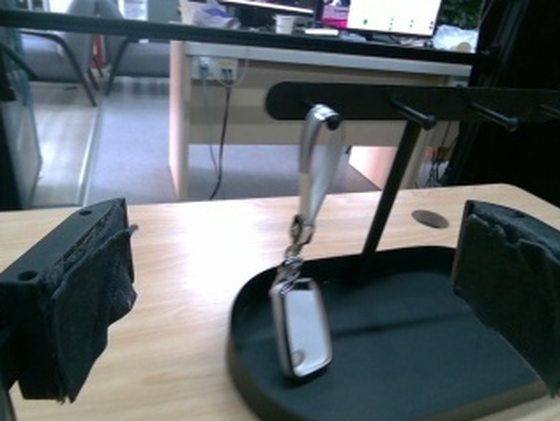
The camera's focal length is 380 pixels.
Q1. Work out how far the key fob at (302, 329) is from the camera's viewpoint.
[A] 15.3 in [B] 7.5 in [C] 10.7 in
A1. C

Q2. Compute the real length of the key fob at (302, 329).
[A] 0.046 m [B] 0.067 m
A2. B

